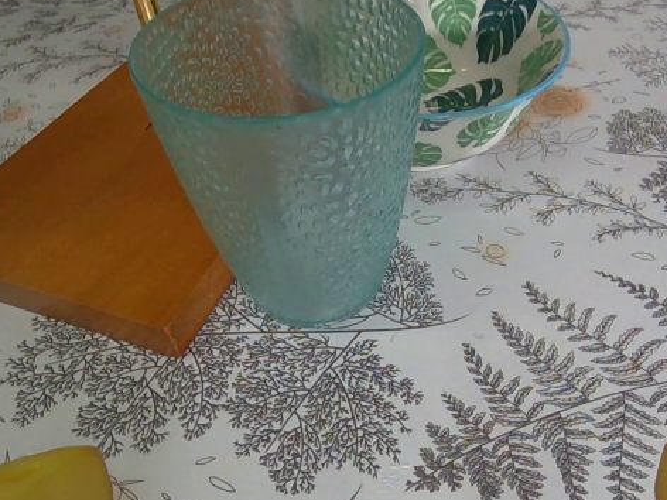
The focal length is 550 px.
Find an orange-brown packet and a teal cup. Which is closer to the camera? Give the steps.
Orange-brown packet: pixel (78, 219), depth: about 21.4 cm
Teal cup: pixel (281, 134), depth: about 12.3 cm
Depths: 12.3 < 21.4
Answer: teal cup
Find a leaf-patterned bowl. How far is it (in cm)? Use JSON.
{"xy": [486, 50], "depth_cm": 26.9}
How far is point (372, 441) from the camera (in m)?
0.172
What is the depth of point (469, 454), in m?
0.168
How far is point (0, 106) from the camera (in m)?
0.300
